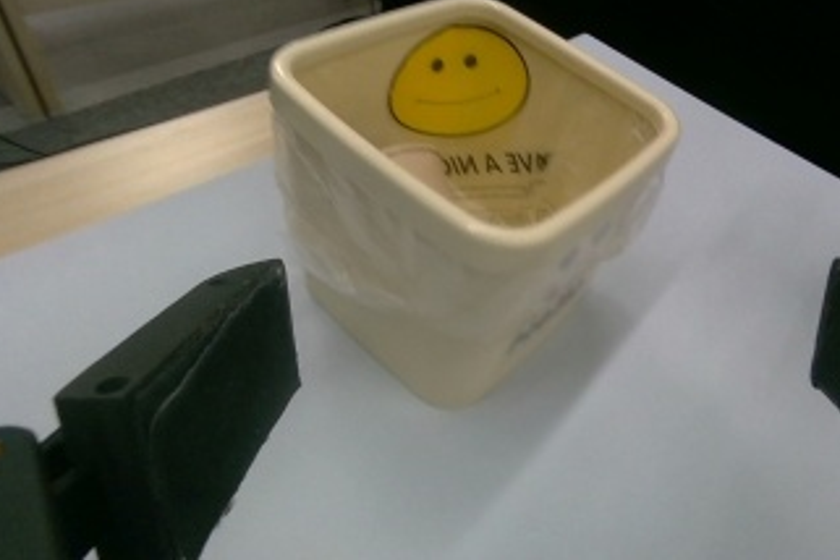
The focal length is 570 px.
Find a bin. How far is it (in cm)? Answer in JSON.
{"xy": [469, 189], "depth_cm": 38.3}
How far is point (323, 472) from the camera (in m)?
0.277
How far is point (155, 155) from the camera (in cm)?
42.9
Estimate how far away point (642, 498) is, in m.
0.302
